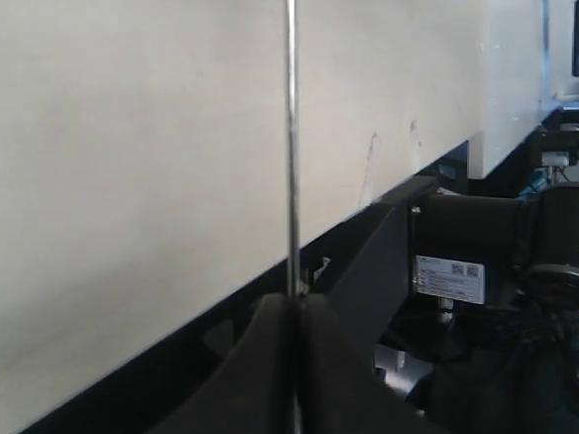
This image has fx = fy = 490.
Q: So how far away from us is pixel (20, 136) in this picture? Give it in meters.
A: around 0.170 m
Q: What's the depth of pixel (496, 184) in this frame? Give it in meters.
A: around 1.443 m
Q: Find how much deeper pixel (467, 364) is than pixel (267, 36) in this image. Give it in meters.
A: around 0.201 m
Q: Check whether the distance from the camera to pixel (443, 330) exceeds 0.24 m. Write 1 for yes and 0 for no.
A: 1
Q: What's the range from the camera to pixel (27, 59)? Give it in meters.
A: around 0.170 m
